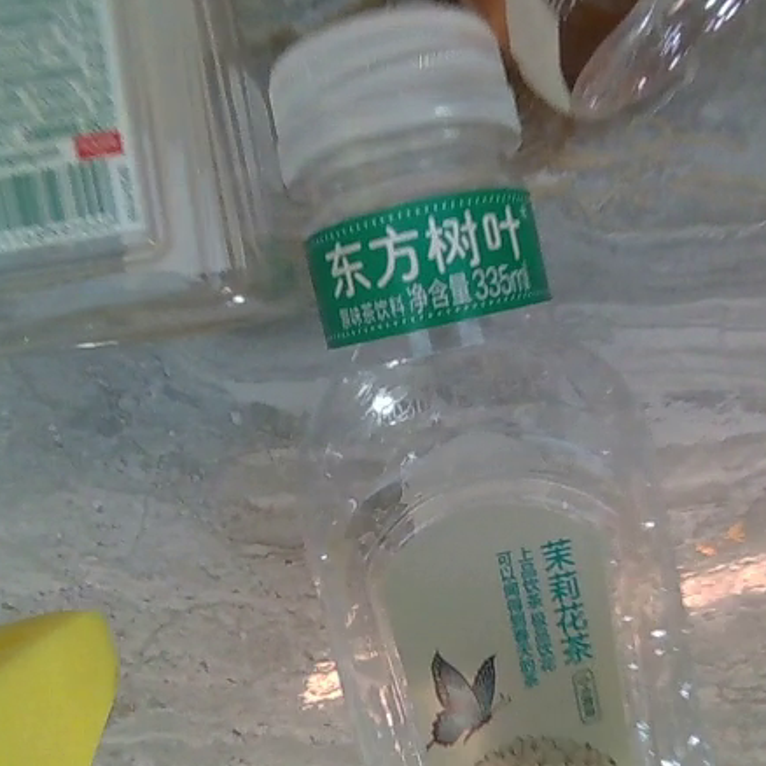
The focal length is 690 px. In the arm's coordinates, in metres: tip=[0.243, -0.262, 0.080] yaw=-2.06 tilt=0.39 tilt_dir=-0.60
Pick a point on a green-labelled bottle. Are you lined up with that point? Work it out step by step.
Green-labelled bottle: at (464, 497)
Going straight down, the gripper lands at: (445, 641)
Error right in the picture ≈ 0.003 m
Error up in the picture ≈ 0.020 m
Picture right, in the arm's axes = (cos(yaw), sin(yaw)) = (cos(-2.06), sin(-2.06)) = (-0.470, -0.883)
Picture up, in the arm's axes = (-sin(yaw), cos(yaw)) = (0.883, -0.470)
Move = error right × picture right + error up × picture up = 0.003 × (-0.470, -0.883) + 0.020 × (0.883, -0.470) = (0.016, -0.012) m
Target = tip + move = (0.243, -0.262) + (0.016, -0.012) = (0.259, -0.274) m
Distance to move = √(0.016² + (-0.012)²) = 0.02000 m
Lined up (within 0.02 m)? 0.02000 ≥ 0.02, so no
